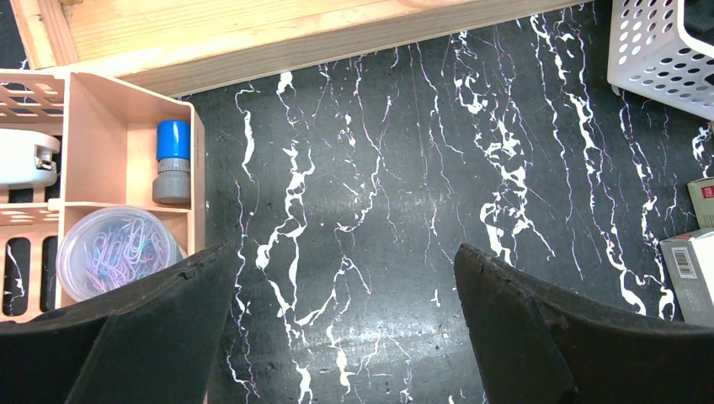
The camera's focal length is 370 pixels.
I'd like the distance from the camera to the spot at <595, 101>. Use millimetres. Digits only. 402
Range to the spot at <262, 119>, in millimetres? Digits only. 326
Estimate how far from the lens the spot at <231, 82> is. Use millimetres. Digits only. 321
how far is the spot at <125, 328> from the spot at <251, 18> in real life
Use millimetres. Digits only. 326
Depth estimate for the spot at <138, 116>, please. Use millimetres. Digits only. 286
Estimate the camera's range to the spot at <251, 18>. Use millimetres. Digits only. 331
Which of the two, the spot at <125, 328> or the spot at <98, 268>, is further from the camera? spot at <98, 268>
